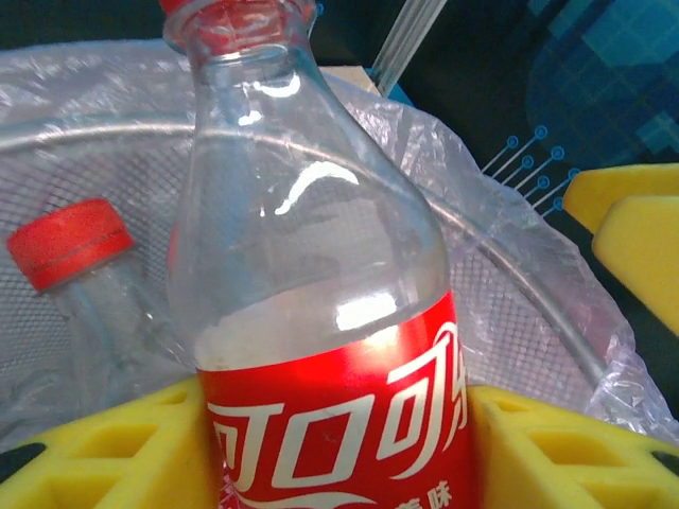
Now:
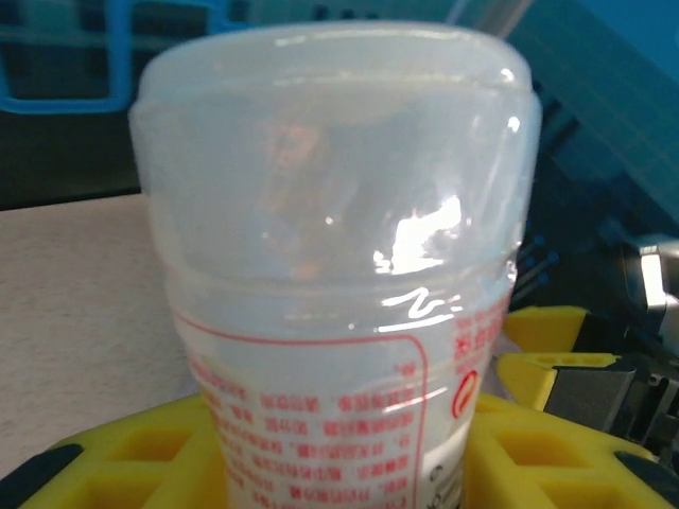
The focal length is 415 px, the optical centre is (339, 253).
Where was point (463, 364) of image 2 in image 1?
moved
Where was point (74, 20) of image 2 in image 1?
out of view
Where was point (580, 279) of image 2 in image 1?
hidden
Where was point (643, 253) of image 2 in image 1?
out of view
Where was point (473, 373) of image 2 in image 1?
moved
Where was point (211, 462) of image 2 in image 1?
on the gripper
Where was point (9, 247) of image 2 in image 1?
out of view
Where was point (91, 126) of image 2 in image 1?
out of view
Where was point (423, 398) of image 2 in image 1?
moved
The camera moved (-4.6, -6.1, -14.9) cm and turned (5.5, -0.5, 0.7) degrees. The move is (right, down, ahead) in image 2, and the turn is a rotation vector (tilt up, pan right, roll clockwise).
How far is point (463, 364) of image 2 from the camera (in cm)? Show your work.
Match in image 1: it moved, so can't triangulate
Depth ≈ 6.3 cm
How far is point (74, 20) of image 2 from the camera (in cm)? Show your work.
Match in image 1: out of view, so can't triangulate
Depth ≈ 39.7 cm
